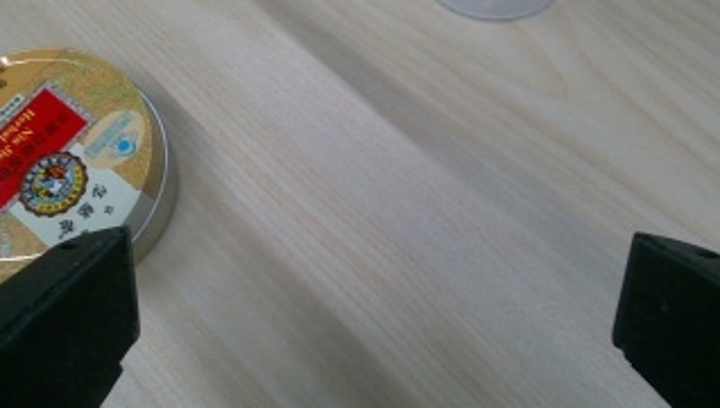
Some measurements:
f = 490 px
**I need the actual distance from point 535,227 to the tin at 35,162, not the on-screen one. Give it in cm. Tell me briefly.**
distance from point 535,227 to the tin at 35,162 is roughly 14.2 centimeters

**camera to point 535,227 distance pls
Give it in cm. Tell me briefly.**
In this image, the depth of point 535,227 is roughly 15.1 centimeters.

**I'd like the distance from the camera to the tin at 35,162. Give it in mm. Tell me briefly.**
The tin at 35,162 has a depth from the camera of 124 millimeters.

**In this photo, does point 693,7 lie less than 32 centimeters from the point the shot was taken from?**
yes

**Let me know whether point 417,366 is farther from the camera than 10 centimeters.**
yes

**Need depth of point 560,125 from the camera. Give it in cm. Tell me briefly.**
Point 560,125 lies at roughly 16.3 centimeters from the camera.

